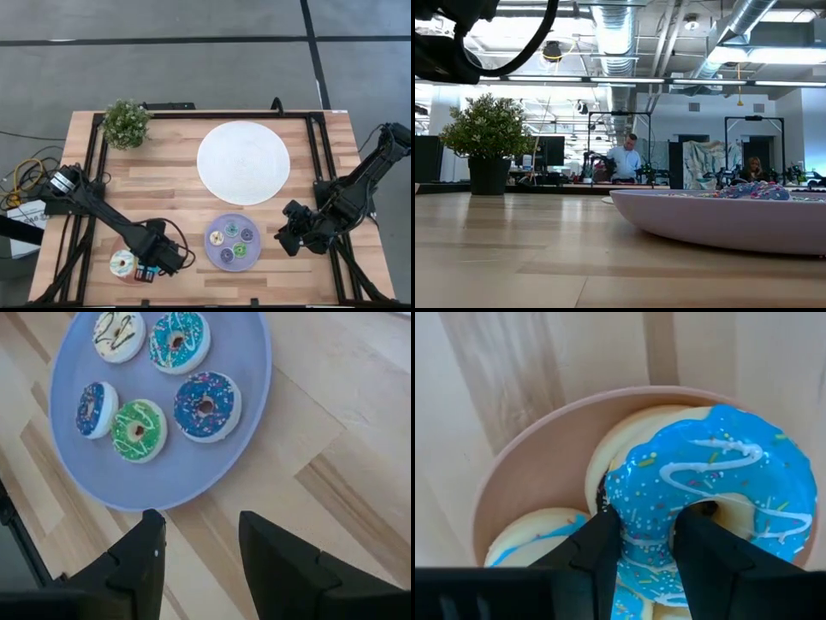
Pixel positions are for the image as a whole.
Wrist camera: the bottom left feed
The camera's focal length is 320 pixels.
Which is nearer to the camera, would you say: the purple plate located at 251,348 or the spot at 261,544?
the spot at 261,544
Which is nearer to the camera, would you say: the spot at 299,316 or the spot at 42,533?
the spot at 299,316
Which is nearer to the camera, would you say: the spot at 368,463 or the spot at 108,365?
the spot at 368,463
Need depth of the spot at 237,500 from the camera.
~22.8 cm
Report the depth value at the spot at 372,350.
~20.2 cm
